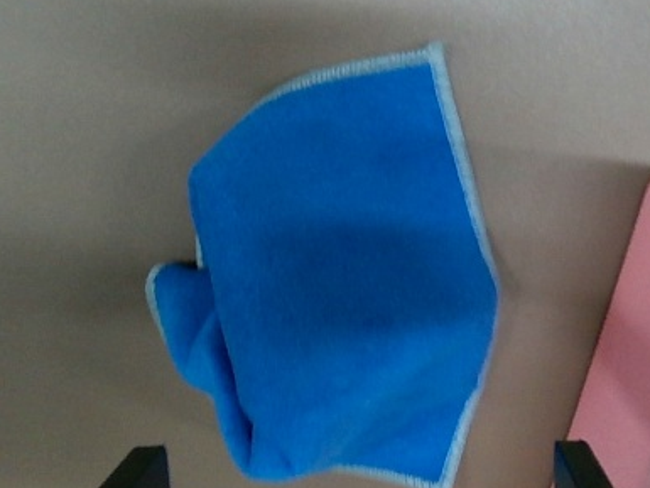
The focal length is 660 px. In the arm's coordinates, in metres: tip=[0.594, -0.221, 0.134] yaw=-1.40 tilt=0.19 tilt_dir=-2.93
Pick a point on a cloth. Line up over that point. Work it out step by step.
Cloth: pixel (345, 314)
Going straight down, the gripper lands at: (375, 281)
Offset right in the image ≈ -0.013 m
Offset up in the image ≈ -0.008 m
Image right, in the arm's axes = (cos(yaw), sin(yaw)) = (cos(-1.40), sin(-1.40)) = (0.170, -0.985)
Image up, in the arm's axes = (-sin(yaw), cos(yaw)) = (0.985, 0.170)
Move = offset right · image right + offset up · image up = -0.013 · (0.170, -0.985) + (-0.008) · (0.985, 0.170) = (-0.010, 0.011) m
Goal = tip + move = (0.594, -0.221) + (-0.010, 0.011) = (0.584, -0.210) m
Length of the move = √((-0.010)² + 0.011²) = 0.015 m
Already lined up (within 0.02 m)? 0.015 < 0.02, so yes
